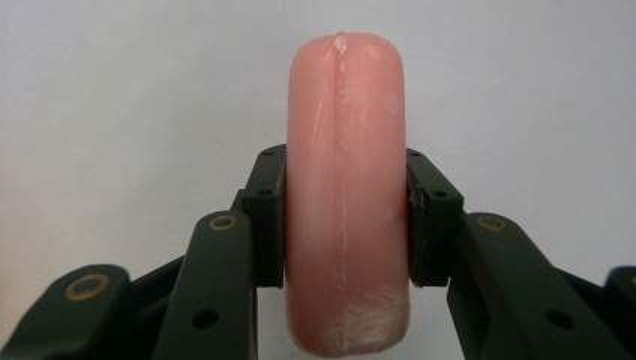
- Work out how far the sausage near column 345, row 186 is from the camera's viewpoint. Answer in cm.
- 6.9 cm
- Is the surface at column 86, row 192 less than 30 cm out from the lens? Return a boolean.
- true
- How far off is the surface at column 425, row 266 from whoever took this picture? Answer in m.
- 0.075 m
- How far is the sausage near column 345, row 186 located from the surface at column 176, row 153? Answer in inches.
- 4.3 in
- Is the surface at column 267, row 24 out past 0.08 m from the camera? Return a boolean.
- true
